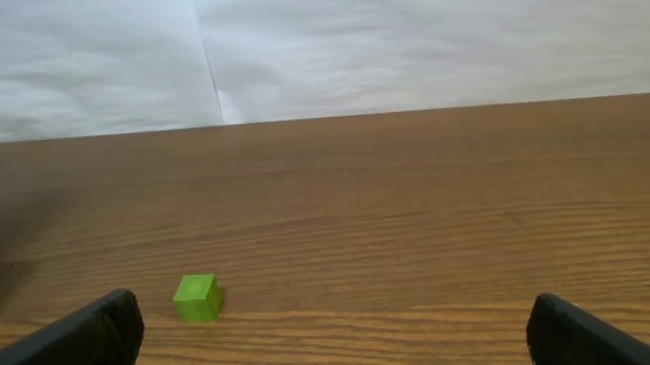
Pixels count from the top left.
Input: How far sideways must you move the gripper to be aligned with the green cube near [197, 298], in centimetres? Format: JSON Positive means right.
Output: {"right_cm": -11.4}
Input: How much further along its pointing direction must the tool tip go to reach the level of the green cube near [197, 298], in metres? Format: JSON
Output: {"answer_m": 0.133}
